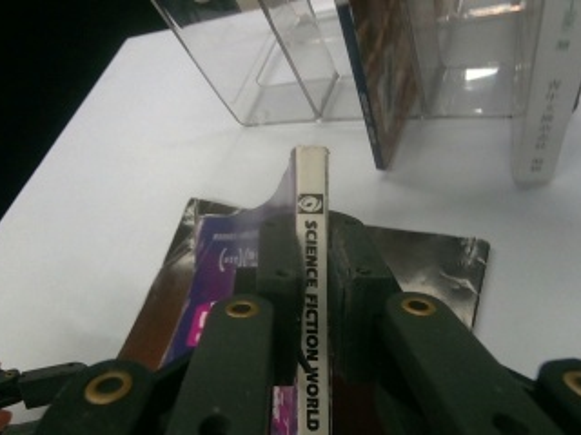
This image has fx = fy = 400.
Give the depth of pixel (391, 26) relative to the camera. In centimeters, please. Approximately 20.8cm.
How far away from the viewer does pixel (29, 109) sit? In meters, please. Approximately 1.171m.
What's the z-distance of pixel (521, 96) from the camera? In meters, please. Approximately 0.199m.
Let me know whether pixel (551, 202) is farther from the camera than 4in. Yes.
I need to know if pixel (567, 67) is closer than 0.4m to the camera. Yes.
